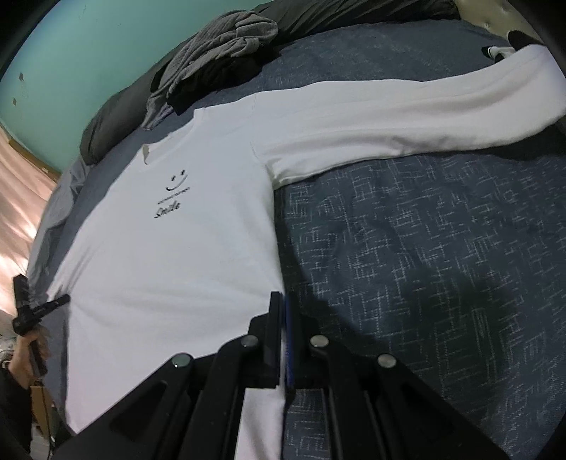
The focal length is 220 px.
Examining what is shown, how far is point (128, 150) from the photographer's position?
56.9 cm

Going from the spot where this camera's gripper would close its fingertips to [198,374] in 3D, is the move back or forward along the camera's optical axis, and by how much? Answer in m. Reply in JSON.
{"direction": "back", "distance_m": 0.063}

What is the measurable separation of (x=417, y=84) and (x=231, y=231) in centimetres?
27.6

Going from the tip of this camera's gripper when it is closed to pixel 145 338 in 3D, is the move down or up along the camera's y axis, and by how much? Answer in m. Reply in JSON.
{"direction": "down", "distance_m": 0.058}

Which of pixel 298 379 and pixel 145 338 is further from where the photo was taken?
pixel 145 338

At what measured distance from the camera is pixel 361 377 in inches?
2.59

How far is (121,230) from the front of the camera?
288 mm

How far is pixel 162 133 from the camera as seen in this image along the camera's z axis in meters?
0.46

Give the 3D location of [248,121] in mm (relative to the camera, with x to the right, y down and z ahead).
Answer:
(-46, -164, 257)

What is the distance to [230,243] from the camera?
0.17 metres

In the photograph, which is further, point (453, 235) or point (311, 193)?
point (311, 193)

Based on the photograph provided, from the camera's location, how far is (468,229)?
0.11 m

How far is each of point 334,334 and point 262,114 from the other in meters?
0.27

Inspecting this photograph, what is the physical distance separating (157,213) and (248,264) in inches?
6.91

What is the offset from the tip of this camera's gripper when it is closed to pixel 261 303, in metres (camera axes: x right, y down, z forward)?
(-0.015, 0.003, 0.012)

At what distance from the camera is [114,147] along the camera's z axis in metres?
0.73

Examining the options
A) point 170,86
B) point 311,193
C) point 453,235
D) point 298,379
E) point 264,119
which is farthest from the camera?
point 170,86

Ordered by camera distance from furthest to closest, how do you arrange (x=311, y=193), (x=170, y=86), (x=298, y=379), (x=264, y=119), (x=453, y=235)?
1. (x=170, y=86)
2. (x=264, y=119)
3. (x=311, y=193)
4. (x=453, y=235)
5. (x=298, y=379)

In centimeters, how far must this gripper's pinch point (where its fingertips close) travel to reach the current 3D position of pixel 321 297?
2.8

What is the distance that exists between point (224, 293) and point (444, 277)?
152 millimetres

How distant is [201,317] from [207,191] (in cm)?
13.2

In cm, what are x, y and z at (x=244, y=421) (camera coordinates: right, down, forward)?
(-2.5, 11.7, 10.7)

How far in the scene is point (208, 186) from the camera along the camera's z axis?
0.733 feet

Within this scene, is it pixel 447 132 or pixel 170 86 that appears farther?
pixel 170 86

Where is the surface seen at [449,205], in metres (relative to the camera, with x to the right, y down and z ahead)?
(0.120, -0.028, 0.122)

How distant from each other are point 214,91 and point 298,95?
0.35 metres

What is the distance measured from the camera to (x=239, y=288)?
153mm
